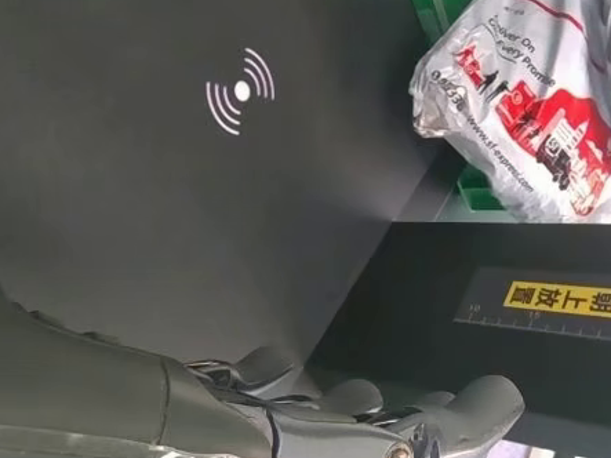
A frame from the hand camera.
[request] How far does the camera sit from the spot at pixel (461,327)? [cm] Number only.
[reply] 35.8
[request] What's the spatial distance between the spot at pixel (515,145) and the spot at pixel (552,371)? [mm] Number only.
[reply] 170
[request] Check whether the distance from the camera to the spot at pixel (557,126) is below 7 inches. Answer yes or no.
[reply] no
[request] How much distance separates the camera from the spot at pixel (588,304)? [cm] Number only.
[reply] 32.7
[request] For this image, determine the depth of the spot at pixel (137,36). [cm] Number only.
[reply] 31.6
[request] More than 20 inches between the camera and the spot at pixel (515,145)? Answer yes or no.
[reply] no
